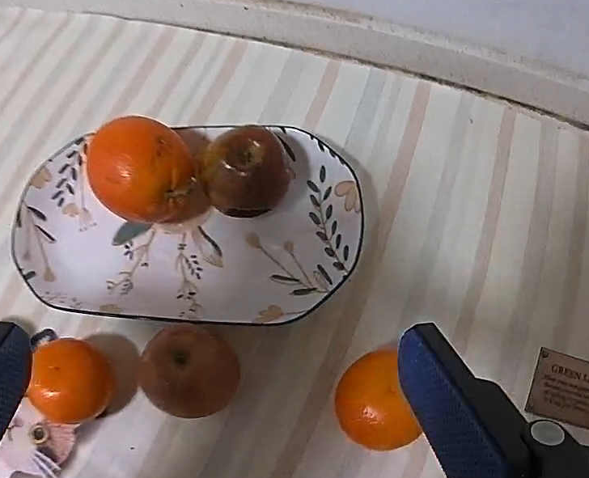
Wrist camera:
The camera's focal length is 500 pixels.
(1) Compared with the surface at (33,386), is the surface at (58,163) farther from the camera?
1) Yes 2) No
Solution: 1) Yes
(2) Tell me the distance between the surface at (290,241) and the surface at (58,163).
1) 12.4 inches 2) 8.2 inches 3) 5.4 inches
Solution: 2) 8.2 inches
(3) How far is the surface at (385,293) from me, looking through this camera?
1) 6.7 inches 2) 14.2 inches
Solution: 2) 14.2 inches
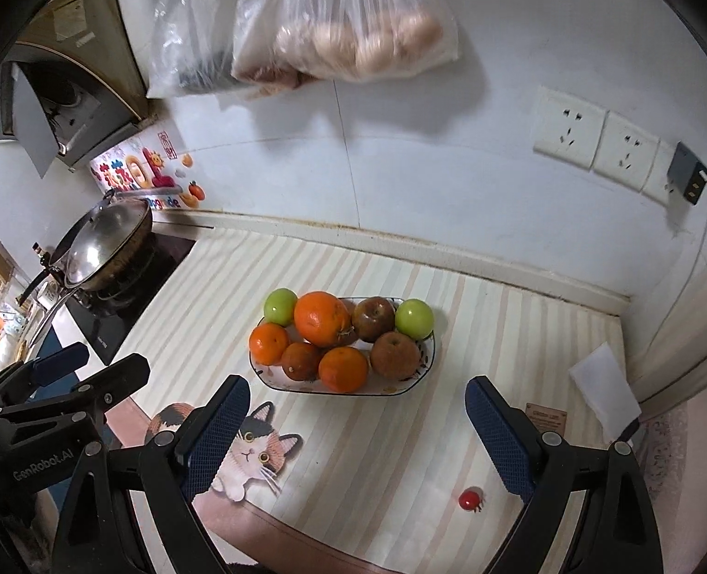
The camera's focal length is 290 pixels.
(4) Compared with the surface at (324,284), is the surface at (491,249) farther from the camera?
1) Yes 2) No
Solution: 2) No
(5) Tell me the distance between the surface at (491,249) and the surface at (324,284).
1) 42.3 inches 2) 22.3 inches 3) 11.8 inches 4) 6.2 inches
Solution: 3) 11.8 inches
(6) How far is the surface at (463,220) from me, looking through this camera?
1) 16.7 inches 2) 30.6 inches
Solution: 1) 16.7 inches
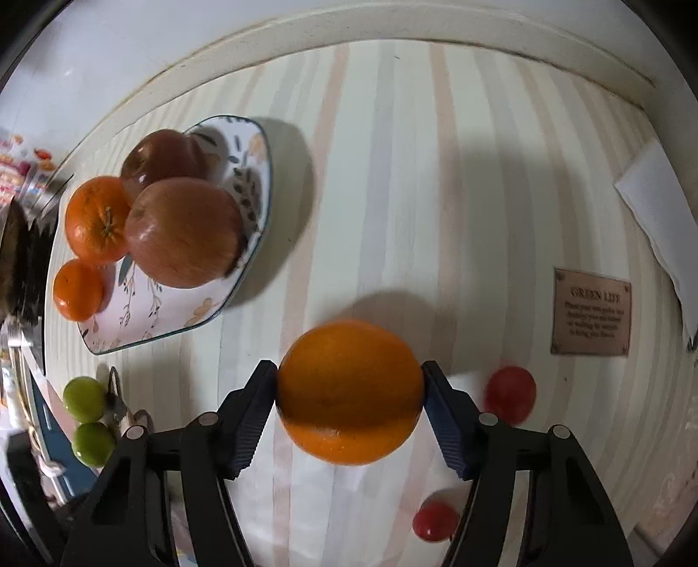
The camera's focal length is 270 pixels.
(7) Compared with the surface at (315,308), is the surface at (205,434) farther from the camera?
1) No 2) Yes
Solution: 1) No
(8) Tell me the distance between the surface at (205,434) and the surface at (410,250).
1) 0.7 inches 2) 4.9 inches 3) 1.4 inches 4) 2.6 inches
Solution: 2) 4.9 inches
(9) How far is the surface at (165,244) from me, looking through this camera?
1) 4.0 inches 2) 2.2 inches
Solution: 1) 4.0 inches
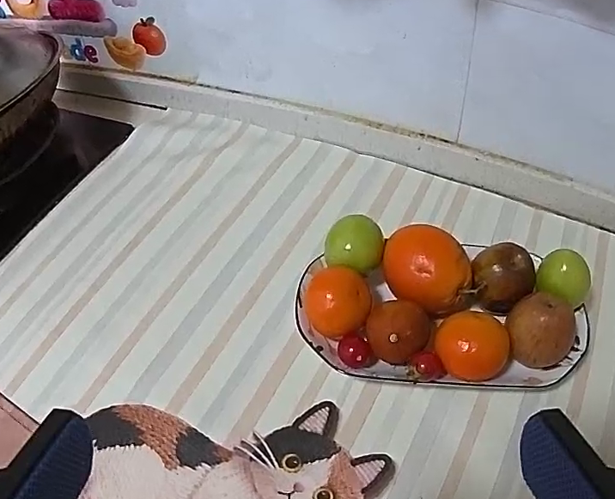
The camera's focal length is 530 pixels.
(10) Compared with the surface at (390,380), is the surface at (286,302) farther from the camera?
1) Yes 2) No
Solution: 1) Yes
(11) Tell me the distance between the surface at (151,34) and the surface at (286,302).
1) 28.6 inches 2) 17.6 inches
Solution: 2) 17.6 inches
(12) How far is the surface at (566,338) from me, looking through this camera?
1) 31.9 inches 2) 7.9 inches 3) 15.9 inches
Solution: 3) 15.9 inches
